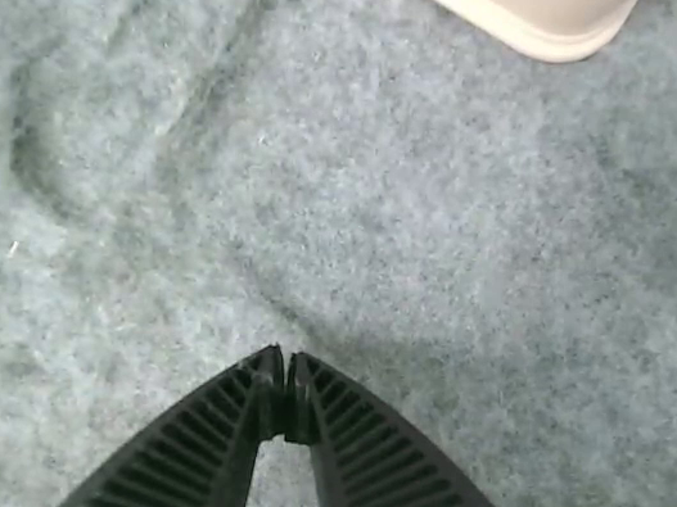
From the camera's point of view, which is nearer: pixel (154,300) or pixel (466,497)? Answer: Pixel (466,497)
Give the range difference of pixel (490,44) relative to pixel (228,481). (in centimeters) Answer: Roughly 5.9 cm
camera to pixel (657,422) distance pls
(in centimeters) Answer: Roughly 14.4 cm
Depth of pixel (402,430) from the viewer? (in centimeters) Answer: Roughly 9.9 cm
